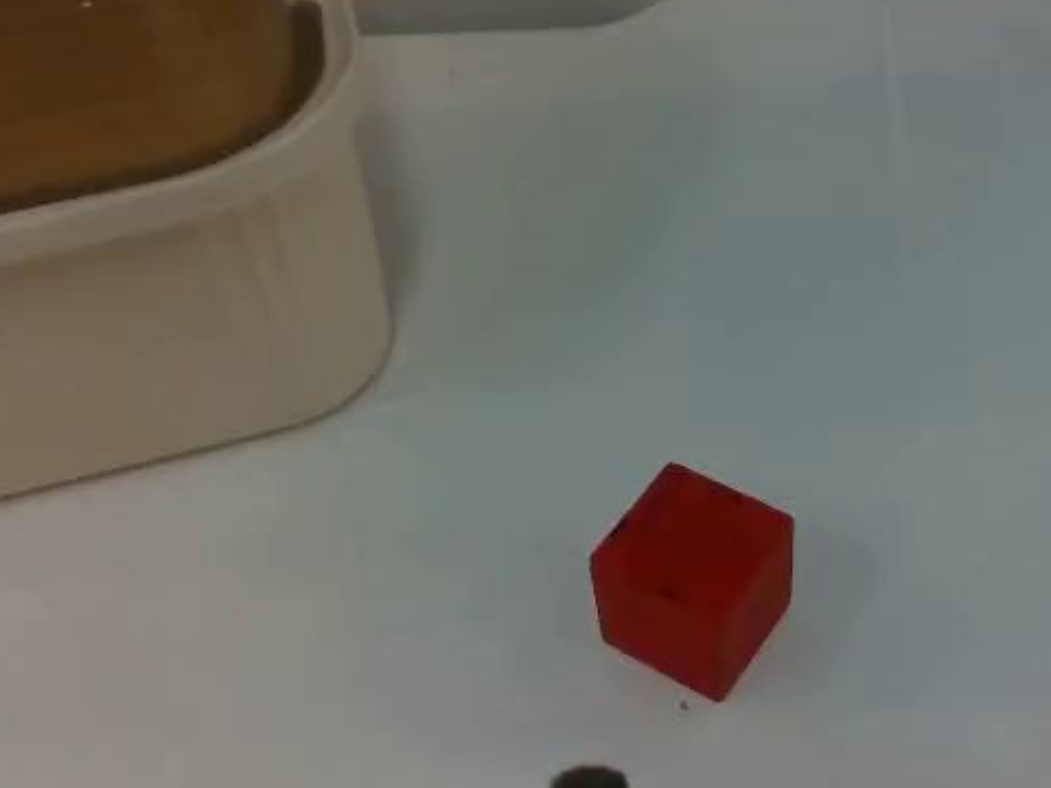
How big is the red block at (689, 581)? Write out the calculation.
Physical size ≈ 6.7 cm
Opposite edges: (644, 665), (738, 492)
Size in the image = √((738 − 644)² + (665 − 492)²) = 197 px
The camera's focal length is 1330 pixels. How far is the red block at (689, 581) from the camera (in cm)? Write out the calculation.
Depth = focal length × physical size / size in the image = 1330 × 6.7 / 197 = 45.2 cm
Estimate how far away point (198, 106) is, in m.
0.428
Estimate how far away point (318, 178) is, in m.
0.458
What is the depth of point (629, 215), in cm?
61.7
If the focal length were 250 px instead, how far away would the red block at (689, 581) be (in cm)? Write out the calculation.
Depth = focal length × physical size / size in the image = 250 × 6.7 / 197 = 8.5 cm
